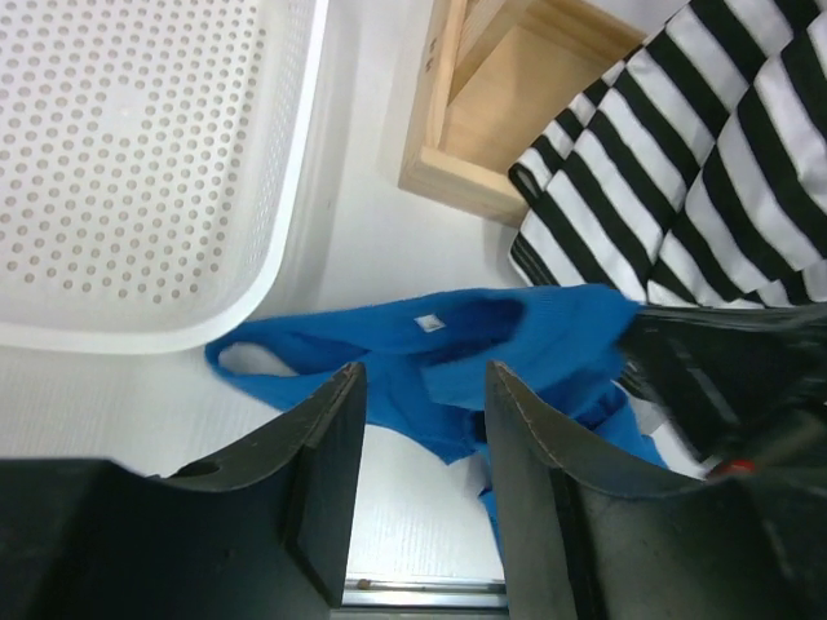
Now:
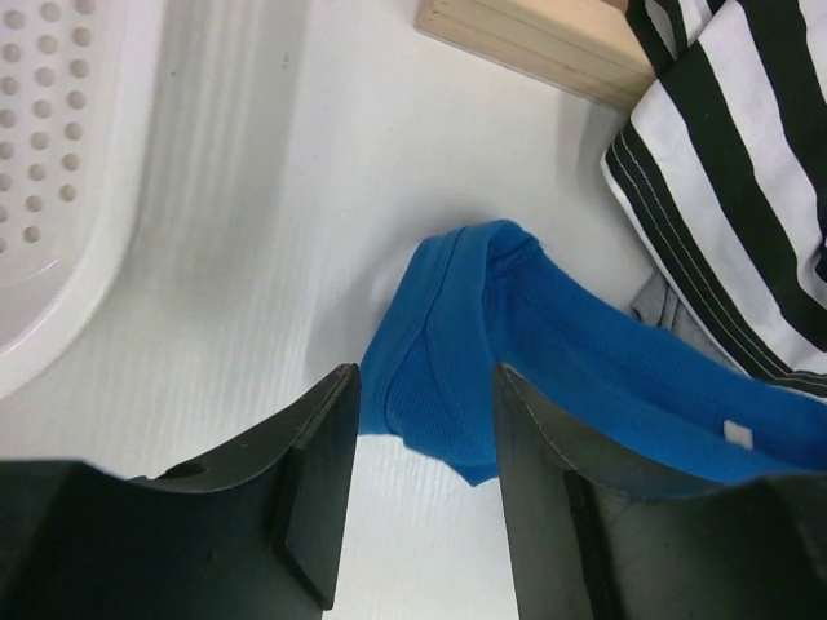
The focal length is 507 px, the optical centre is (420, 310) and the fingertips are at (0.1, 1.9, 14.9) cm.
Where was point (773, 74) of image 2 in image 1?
[591, 205]
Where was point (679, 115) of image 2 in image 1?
[545, 227]
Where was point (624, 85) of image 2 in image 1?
[514, 214]
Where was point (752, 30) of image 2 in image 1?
[574, 184]
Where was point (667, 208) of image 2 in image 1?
[550, 279]
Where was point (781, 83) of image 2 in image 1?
[596, 209]
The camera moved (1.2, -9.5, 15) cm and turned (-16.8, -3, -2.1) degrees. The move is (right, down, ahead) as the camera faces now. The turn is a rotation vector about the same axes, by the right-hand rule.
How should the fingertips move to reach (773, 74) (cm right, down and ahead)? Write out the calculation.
Same point in image 1: (591, 205)
Lens distortion: small
Corrected for the turn = (591, 205) rotated by (16.8, 3, 2.1) degrees = (650, 39)
Shift in x = 650 - 773 = -123 px
Pixels from centre = 650 - 420 = 230 px
Depth = (focal length · move right - pixels from centre · move ahead) / shift = (507 · 1.2 - 230 · 15) / (-123) = (608.4 - 3450) / (-123) = -2841.6 / (-123) = 23.1 cm
Right of the camera ≈ 16.3 cm
Down from the camera ≈ -11.0 cm
Offset = (right, down, depth) - fingertips = (16.3, -11.0, 23.1) - (0.1, 1.9, 14.9) = (16.2, -12.9, 8.2) cm
Between the fingers? no
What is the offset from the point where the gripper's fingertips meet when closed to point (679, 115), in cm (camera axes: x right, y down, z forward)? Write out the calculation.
Same point in image 1: (545, 227)
Lens distortion: small
Corrected for the turn = (545, 227) rotated by (16.8, 3, 2.1) degrees = (594, 65)
Shift in x = 594 - 679 = -85 px
Pixels from centre = 594 - 420 = 174 px
Depth = (focal length · move right - pixels from centre · move ahead) / shift = (507 · 1.2 - 174 · 15) / (-85) = (608.4 - 2610) / (-85) = -2001.6 / (-85) = 23.5 cm
Right of the camera ≈ 12.2 cm
Down from the camera ≈ -9.2 cm
Offset = (right, down, depth) - fingertips = (12.2, -9.2, 23.5) - (0.1, 1.9, 14.9) = (12.1, -11.1, 8.6) cm
Between the fingers? no
